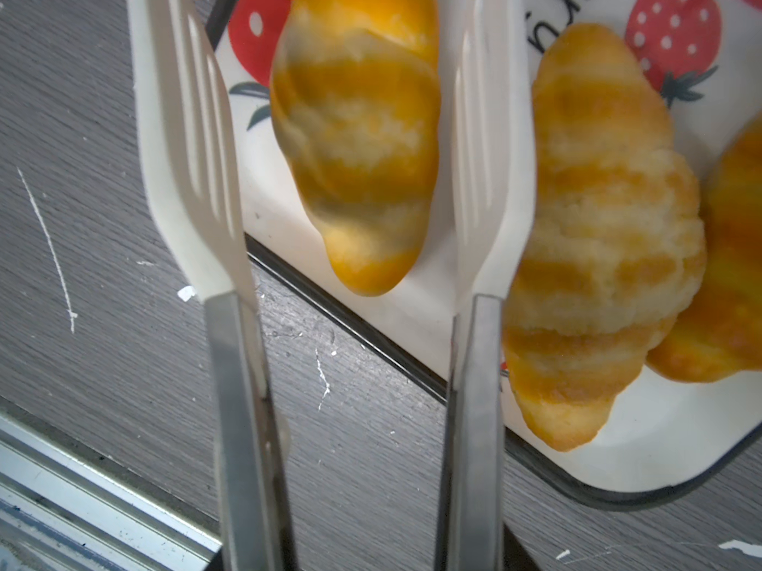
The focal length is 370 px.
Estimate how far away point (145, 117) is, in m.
0.07
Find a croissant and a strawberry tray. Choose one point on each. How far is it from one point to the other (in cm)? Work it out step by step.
Croissant: at (359, 145), depth ≈ 11.9 cm
Strawberry tray: at (668, 456), depth ≈ 16.4 cm
Difference across the image ≈ 17.6 cm
Depth difference = 16.4 - 11.9 = 4.5 cm
Straight-line distance = √(difference across the image² + depth difference²) = √(17.6² + 4.5²) = 18.2 cm
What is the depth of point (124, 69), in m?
0.16
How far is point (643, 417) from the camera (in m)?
0.17
